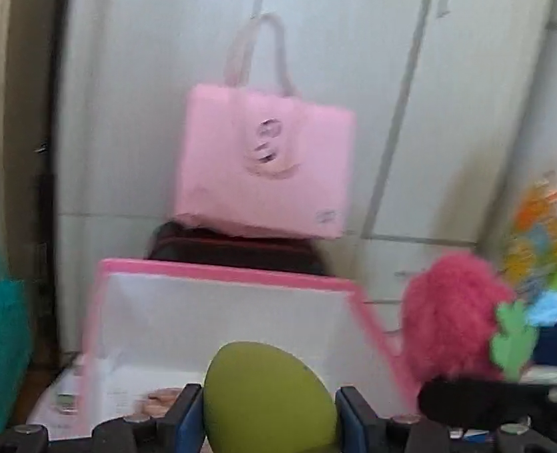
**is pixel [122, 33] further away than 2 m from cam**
No.

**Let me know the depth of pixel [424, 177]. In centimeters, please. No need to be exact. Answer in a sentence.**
Seen from the camera, pixel [424, 177] lies at a depth of 116 cm.

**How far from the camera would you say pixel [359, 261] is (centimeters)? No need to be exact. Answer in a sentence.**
Looking through the camera, pixel [359, 261] is about 121 cm away.

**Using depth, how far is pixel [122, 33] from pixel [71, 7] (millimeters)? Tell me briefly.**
Straight-line distance, pixel [122, 33] to pixel [71, 7]: 113 mm.

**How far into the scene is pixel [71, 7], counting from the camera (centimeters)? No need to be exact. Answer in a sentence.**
Looking through the camera, pixel [71, 7] is about 81 cm away.

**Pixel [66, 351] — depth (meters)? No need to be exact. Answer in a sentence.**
Pixel [66, 351] appears at a camera distance of 1.12 m.

